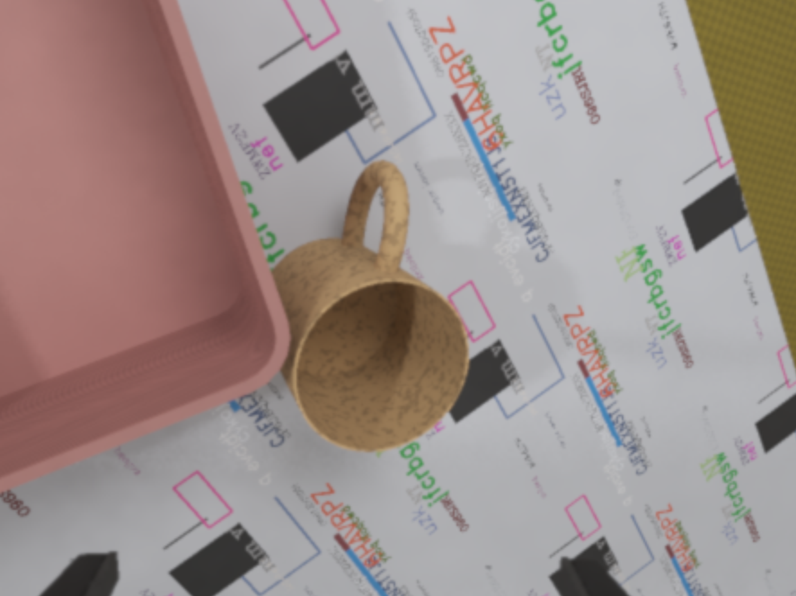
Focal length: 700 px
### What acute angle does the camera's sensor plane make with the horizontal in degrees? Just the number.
28

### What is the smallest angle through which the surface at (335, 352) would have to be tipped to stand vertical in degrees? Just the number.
90

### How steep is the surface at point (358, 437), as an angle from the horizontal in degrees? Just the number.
90

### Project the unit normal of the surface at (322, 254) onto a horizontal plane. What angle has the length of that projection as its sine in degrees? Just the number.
89

